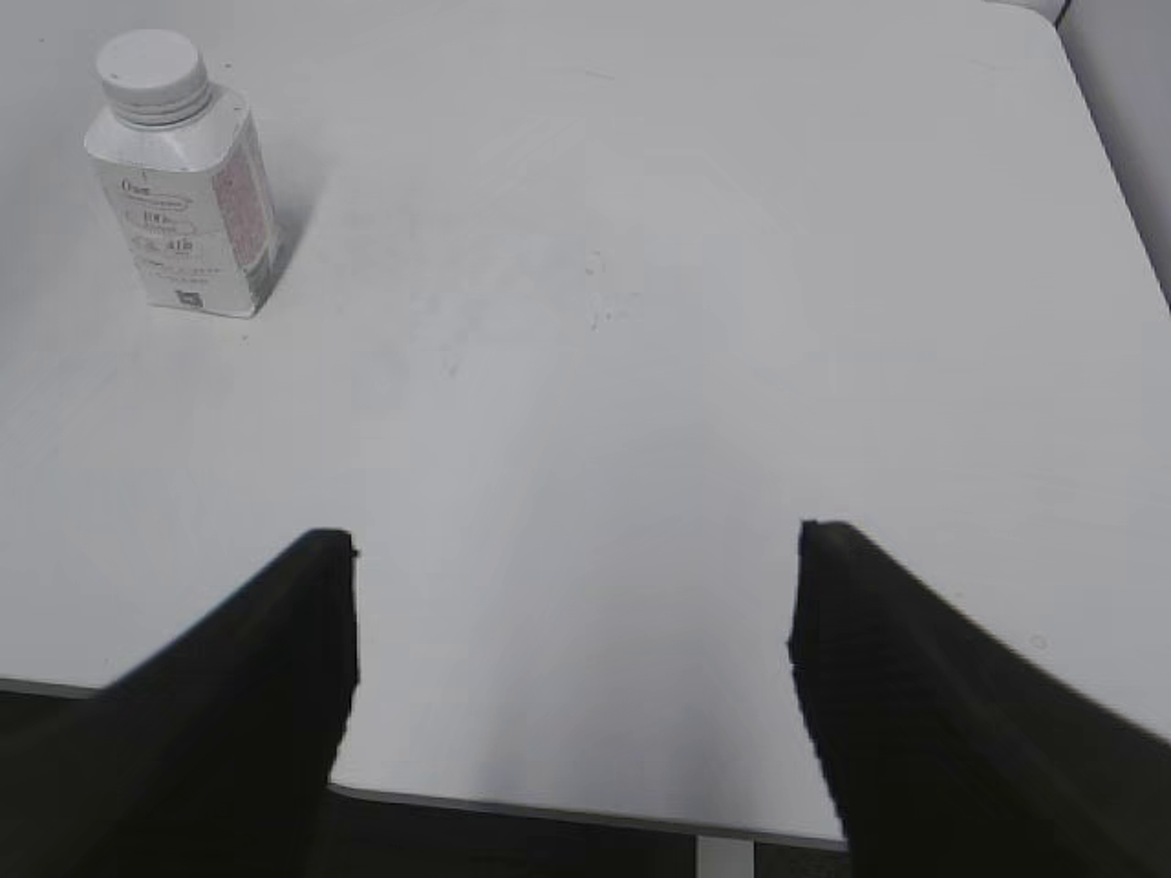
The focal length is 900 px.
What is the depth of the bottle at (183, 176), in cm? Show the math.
Actual size ≈ 6.7 cm
Edges: (108, 201), (261, 151)
Apparent size = sqrt((261 - 108)^2 + (201 - 151)^2) = 161 px
Distance = focal length * actual size / apparent size = 900 * 6.7 / 161 = 37.5 cm
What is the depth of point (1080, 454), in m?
0.437
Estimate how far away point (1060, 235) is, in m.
0.530
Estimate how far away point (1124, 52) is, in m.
0.602
